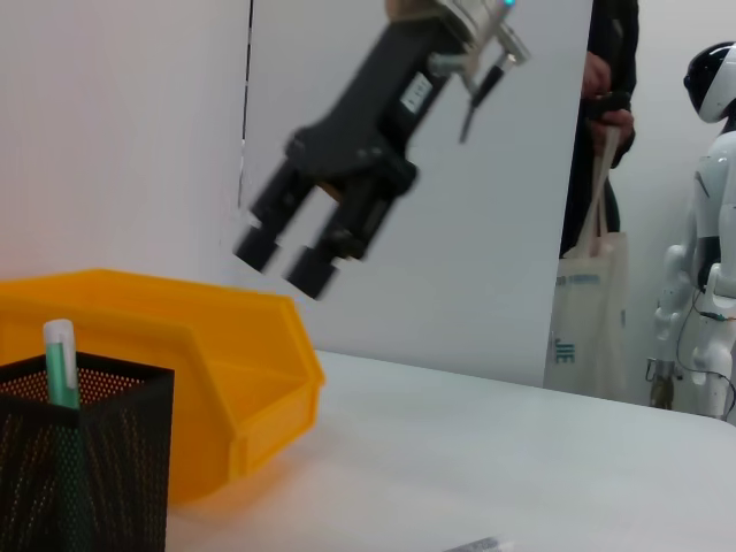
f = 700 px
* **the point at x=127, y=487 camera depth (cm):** 33
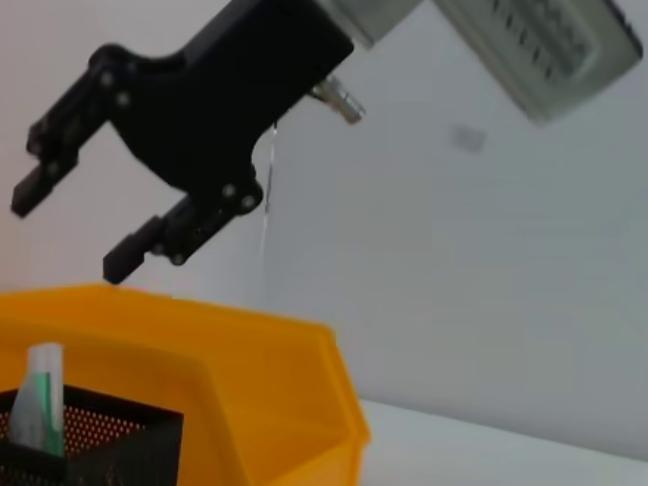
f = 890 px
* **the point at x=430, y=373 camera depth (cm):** 84
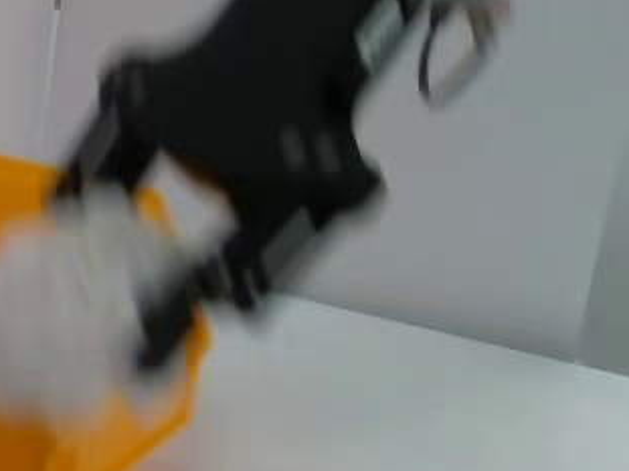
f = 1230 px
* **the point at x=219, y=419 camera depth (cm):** 60
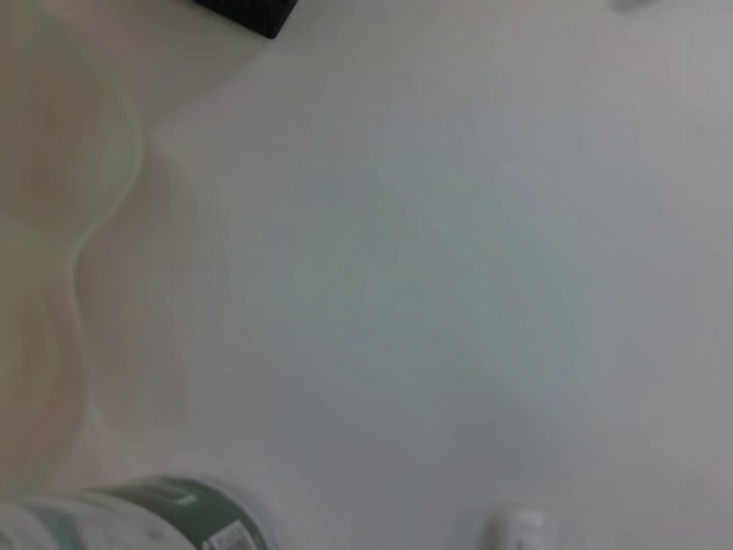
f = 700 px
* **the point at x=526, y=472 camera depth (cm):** 20
